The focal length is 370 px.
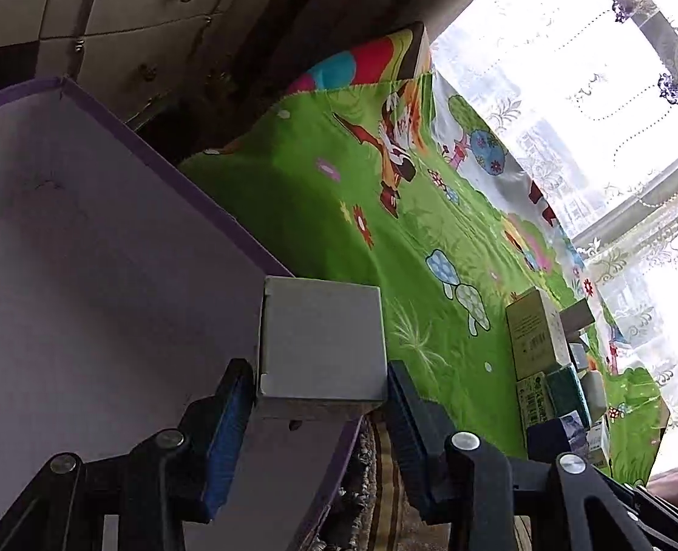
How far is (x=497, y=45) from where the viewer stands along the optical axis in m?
0.604

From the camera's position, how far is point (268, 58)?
512 millimetres

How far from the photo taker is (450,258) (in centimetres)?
39.0

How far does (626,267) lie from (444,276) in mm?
689

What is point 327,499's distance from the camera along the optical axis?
0.173 meters

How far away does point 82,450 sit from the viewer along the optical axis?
18.5cm

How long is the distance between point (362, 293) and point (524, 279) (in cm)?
49.8

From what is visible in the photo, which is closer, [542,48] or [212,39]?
[212,39]

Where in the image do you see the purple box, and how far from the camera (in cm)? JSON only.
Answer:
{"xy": [17, 275], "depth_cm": 20.5}

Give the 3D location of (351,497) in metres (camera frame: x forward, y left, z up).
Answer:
(0.181, -0.009, -0.122)

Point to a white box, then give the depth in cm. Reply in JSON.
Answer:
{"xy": [320, 344], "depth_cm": 11.1}

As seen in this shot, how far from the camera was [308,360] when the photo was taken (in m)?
0.108

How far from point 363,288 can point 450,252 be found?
297 mm

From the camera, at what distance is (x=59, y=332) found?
0.697ft

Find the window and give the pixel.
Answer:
[643,106]

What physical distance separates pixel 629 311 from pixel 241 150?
3.260 feet

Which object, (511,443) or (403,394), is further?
(511,443)

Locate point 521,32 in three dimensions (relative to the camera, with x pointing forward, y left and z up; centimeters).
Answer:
(56.6, -37.4, 47.9)

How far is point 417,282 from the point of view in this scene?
0.319 m

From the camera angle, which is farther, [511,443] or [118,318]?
[511,443]
